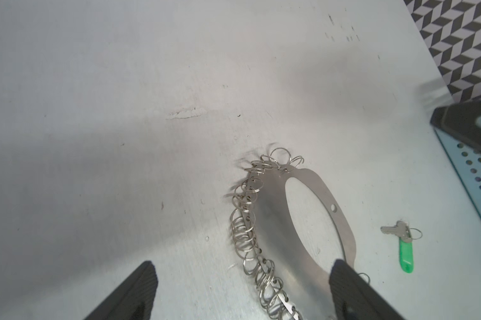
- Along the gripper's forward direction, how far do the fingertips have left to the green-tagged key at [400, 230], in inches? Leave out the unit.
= 5.7
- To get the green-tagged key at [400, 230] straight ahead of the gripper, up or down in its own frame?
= down
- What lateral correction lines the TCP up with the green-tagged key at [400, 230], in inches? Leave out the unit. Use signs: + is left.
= -8.7
